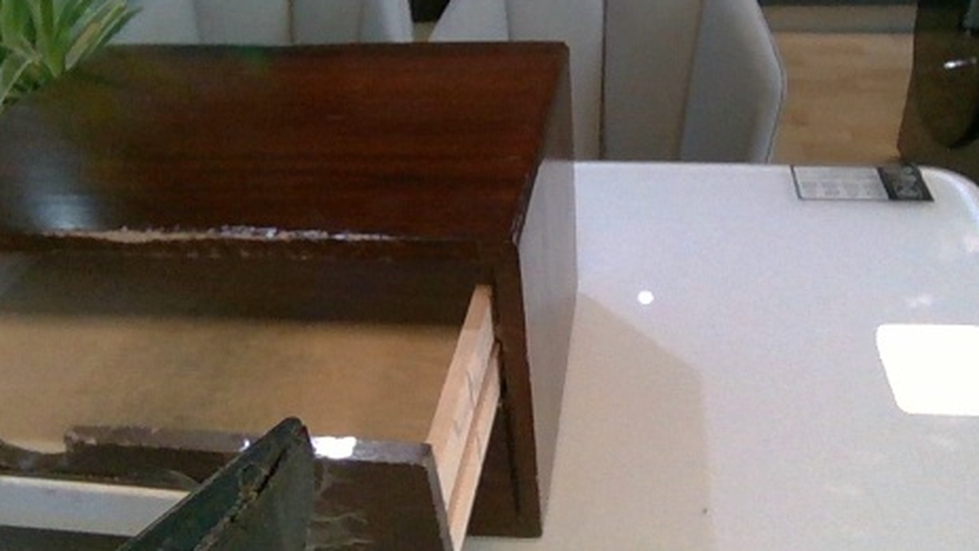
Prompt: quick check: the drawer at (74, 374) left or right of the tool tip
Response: left

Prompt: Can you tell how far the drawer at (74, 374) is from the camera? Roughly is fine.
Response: approx. 44 centimetres

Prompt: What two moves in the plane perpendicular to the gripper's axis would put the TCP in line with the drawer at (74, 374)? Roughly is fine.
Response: left: 28 centimetres, down: 20 centimetres

